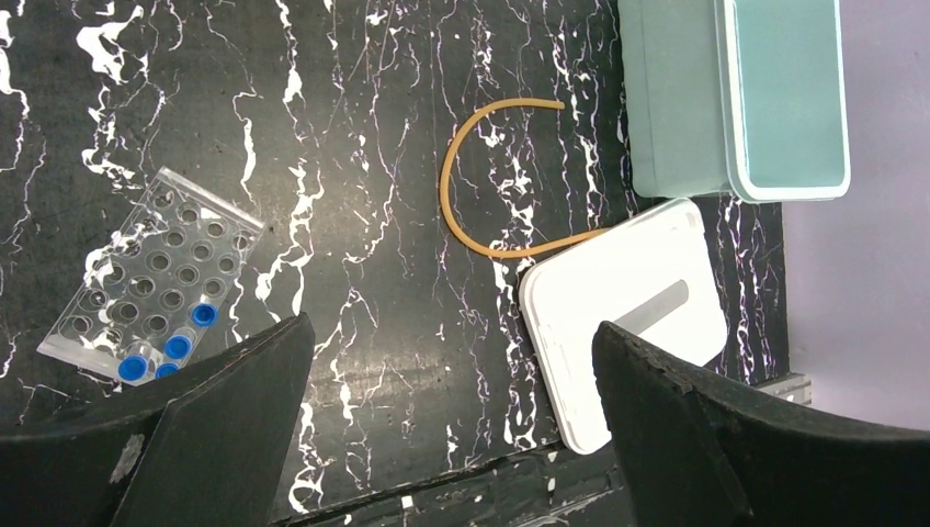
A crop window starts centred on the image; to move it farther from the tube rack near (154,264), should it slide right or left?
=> Right.
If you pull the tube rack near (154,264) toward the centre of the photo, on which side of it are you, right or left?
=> Right.
